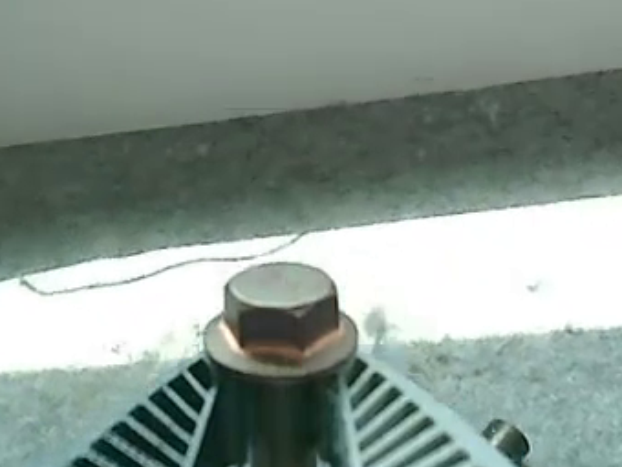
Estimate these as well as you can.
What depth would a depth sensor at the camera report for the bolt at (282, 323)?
I'd say 11.7 cm.

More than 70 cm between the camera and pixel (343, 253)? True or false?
False

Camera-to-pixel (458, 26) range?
Maybe 50.0 cm.

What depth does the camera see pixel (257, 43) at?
Somewhere near 49.3 cm.

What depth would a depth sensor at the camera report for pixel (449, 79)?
Around 52.1 cm.

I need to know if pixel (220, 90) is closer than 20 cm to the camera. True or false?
False

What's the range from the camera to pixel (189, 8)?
47.7 cm.

